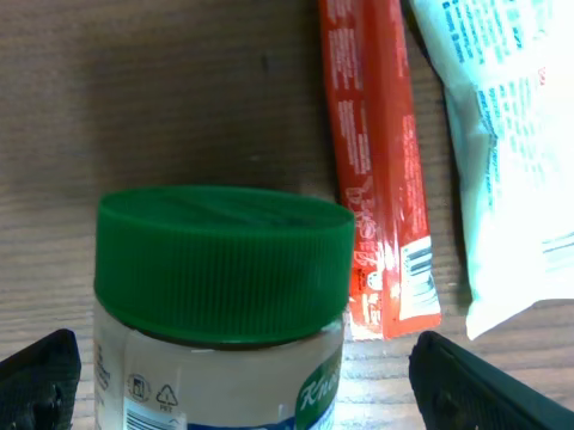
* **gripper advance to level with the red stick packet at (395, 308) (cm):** 4
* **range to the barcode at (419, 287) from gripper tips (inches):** 3
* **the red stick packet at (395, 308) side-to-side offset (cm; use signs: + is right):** +5
